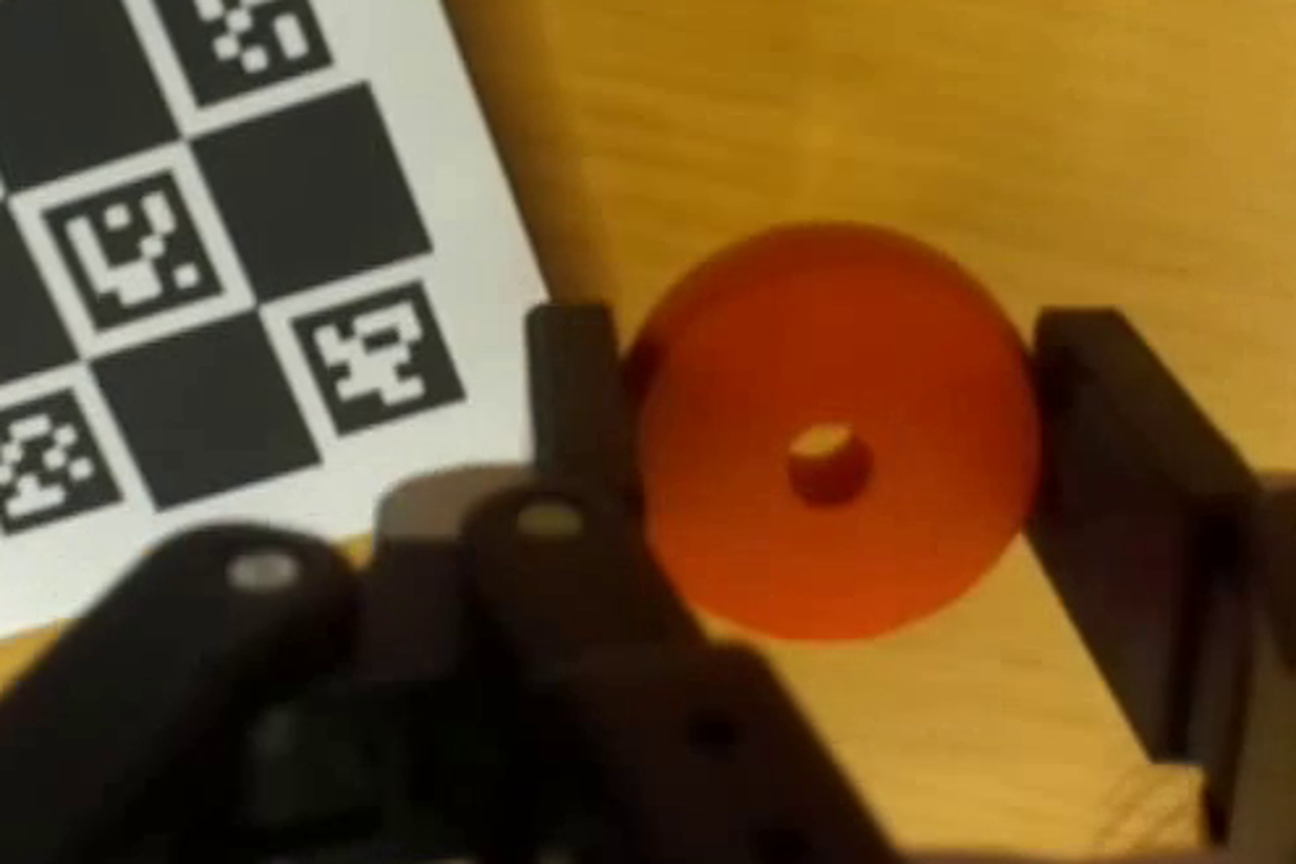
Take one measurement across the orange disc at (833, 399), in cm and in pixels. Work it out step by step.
Physical size ≈ 3.7 cm
Edges: (815, 227), (858, 638)
Size in pixels = √((858 − 815)² + (638 − 227)²) = 413 px
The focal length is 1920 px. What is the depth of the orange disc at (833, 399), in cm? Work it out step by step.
Depth = focal length × physical size / size in pixels = 1920 × 3.7 / 413 = 17.2 cm
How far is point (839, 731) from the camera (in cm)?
22.7
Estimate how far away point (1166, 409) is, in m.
0.146
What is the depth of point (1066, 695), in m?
0.224
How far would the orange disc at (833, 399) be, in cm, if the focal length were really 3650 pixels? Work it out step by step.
Depth = focal length × physical size / size in pixels = 3650 × 3.7 / 413 = 32.7 cm
